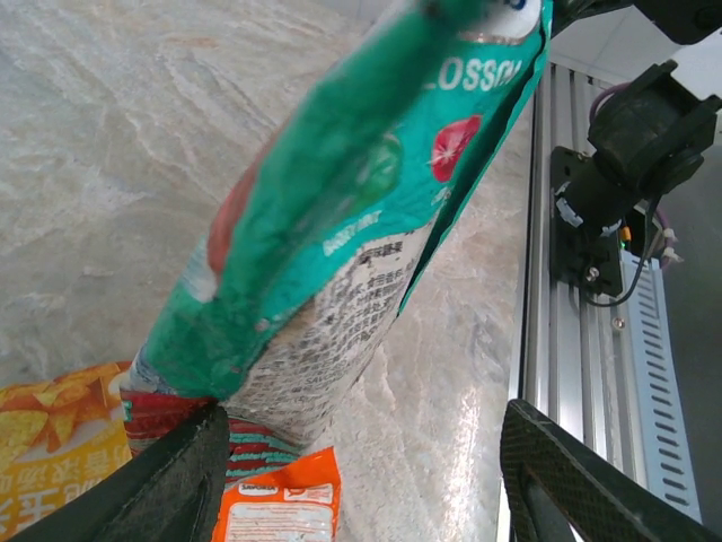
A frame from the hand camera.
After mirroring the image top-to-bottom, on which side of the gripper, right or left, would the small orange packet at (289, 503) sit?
Left.
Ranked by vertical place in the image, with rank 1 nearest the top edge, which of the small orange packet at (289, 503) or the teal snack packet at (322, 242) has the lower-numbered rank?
The teal snack packet.
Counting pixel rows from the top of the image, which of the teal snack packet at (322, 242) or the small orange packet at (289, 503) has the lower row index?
The teal snack packet.
